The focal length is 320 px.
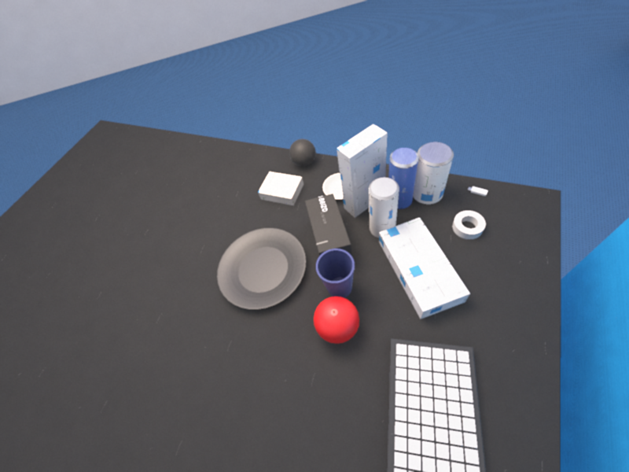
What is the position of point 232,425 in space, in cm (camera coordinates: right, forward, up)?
(-13.4, 52.7, -31.0)

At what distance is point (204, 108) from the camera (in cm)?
250.9

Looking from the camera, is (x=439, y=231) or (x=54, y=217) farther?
(x=54, y=217)

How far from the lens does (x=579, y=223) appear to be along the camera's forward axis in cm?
150.8

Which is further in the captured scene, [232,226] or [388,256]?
[232,226]

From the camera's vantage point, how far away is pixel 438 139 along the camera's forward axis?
194.1 centimetres

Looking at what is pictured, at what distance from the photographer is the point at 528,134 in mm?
1851

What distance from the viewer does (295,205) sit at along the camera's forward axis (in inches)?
29.99

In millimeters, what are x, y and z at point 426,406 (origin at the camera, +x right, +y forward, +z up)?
(168, 486, -256)

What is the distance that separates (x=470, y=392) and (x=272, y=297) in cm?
36.5

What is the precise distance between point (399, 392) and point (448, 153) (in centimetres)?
43.5

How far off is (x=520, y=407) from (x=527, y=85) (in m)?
2.280

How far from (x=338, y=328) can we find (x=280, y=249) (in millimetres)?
238

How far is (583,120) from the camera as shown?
1.847 m

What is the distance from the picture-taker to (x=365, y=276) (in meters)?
0.635

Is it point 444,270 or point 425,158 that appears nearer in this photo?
point 444,270

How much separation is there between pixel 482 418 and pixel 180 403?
0.488 metres

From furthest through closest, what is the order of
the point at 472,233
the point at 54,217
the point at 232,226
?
the point at 54,217 → the point at 232,226 → the point at 472,233

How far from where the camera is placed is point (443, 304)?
0.545 meters

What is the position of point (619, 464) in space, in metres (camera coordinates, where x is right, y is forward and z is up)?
(0.513, 0.543, -0.383)

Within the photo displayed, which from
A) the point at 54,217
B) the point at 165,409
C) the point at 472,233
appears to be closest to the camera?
the point at 165,409

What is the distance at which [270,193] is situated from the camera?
758 millimetres

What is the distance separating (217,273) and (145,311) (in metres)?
0.168
